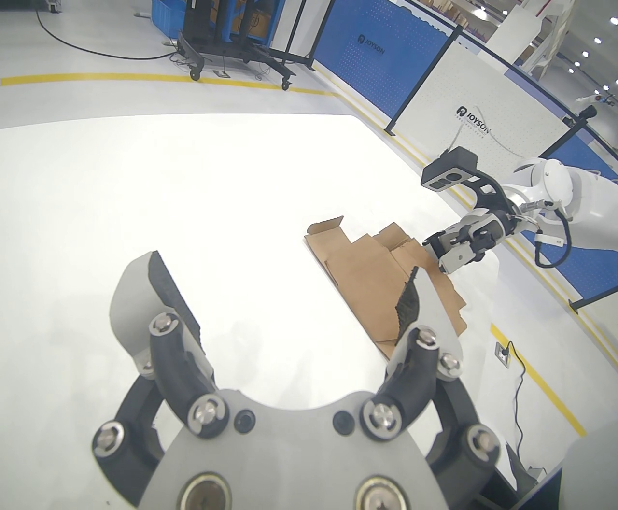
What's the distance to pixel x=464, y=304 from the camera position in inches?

12.0

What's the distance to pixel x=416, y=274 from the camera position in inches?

4.4

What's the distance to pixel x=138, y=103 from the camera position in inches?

52.9

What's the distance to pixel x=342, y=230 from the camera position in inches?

14.2

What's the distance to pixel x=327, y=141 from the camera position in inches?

20.4

